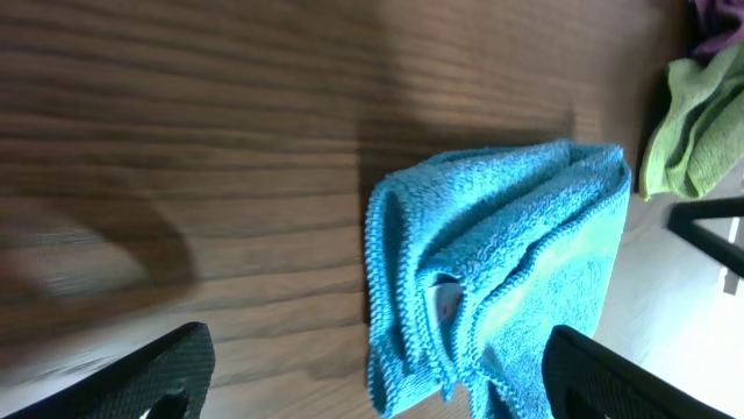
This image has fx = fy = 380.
Input: To slip past the green cloth at (695, 146) without contact, should the gripper travel along the right or left part of the frame?
Output: left
Input: If something struck the purple cloth at (719, 19) on its left as seen in the photo, would the purple cloth at (719, 19) move toward the middle or the edge of the frame?
Output: the edge
